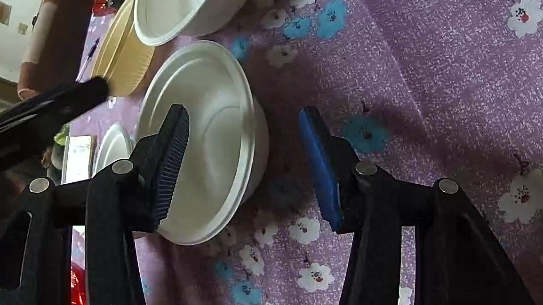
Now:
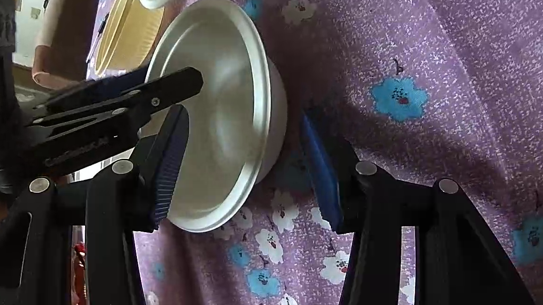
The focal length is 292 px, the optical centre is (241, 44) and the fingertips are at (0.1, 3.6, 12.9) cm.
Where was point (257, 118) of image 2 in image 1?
[244, 145]
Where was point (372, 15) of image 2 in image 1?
[345, 62]
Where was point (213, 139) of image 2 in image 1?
[201, 167]
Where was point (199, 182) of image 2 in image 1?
[189, 201]
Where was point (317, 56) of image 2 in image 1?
[296, 96]
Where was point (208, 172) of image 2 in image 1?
[197, 194]
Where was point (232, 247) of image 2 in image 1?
[218, 262]
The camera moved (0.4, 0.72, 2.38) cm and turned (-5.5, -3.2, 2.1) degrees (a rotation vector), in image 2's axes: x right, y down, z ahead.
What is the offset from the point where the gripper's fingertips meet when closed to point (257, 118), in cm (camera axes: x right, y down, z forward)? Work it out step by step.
In image 1: (244, 145)
Lens distortion: small
With the camera's turn undone = (244, 145) rotated by (5.5, 3.2, -2.1) degrees = (263, 114)
Parallax in x = 263 - 257 = 6 px, too small to triangulate
Depth by eye ≈ 11.8 cm
Right of the camera = (x - centre x) × depth / focal length = (257 - 241) × 11.8 / 292 = 0.6 cm
Down from the camera = (y - centre y) × depth / focal length = (118 - 44) × 11.8 / 292 = 3.0 cm
Offset = (right, down, depth) - fingertips = (0.6, 3.0, 11.8) - (0.1, 3.6, 12.9) = (0.5, -0.6, -1.1) cm
Would the fingertips close on that exact spot? yes
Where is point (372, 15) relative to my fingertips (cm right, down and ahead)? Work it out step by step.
In image 1: (345, 62)
Lens distortion: too large to triangulate
Depth by eye ≈ 12.9 cm
Right of the camera ≈ 6.2 cm
Down from the camera ≈ -1.4 cm
Offset = (right, down, depth) - fingertips = (6.2, -1.4, 12.9) - (0.1, 3.6, 12.9) = (6.1, -5.0, 0.0) cm
Would the fingertips close on that exact spot? no
